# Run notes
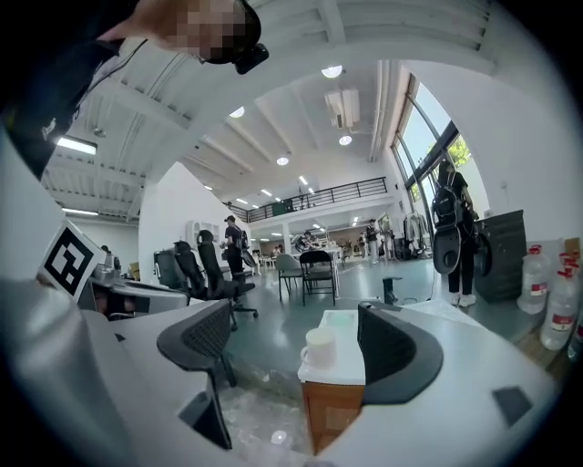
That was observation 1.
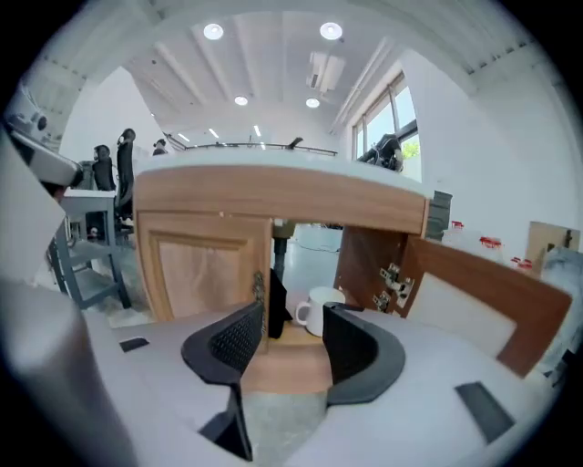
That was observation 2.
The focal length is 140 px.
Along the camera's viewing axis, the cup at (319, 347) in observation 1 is 0.29m out.
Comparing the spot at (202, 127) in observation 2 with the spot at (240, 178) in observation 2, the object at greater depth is the spot at (202, 127) in observation 2.
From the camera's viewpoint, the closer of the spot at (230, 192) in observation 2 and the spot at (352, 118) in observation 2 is the spot at (230, 192) in observation 2.
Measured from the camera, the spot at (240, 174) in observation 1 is 7.00m away.
